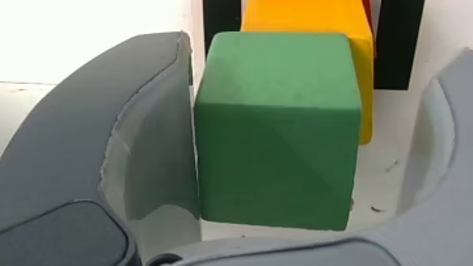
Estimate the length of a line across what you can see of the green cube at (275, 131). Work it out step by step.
Actual size ≈ 3.6 cm
Edge pixels: (197, 131), (358, 131)
Size in the image = 358 − 197 = 161 px
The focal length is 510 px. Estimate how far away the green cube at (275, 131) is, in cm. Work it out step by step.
Distance = focal length × actual size / size in the image = 510 × 3.6 / 161 = 11.4 cm
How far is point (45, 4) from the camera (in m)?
0.253
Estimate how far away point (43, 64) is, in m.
0.272
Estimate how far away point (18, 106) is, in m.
0.290
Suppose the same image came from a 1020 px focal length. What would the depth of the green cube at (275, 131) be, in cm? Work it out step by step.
Distance = focal length × actual size / size in the image = 1020 × 3.6 / 161 = 22.8 cm
